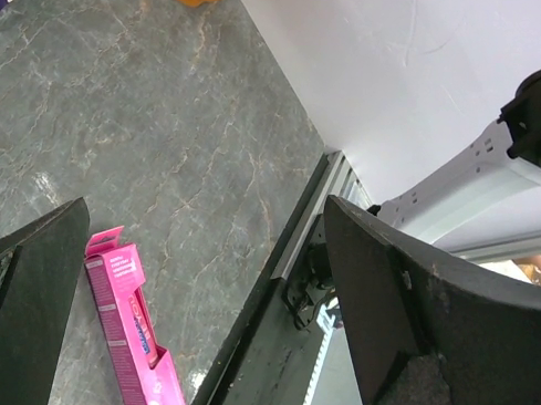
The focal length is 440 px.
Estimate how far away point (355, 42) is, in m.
0.769
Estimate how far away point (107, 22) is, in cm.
50.5
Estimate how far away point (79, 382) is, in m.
0.341
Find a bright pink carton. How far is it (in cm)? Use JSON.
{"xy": [145, 372], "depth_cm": 35.1}
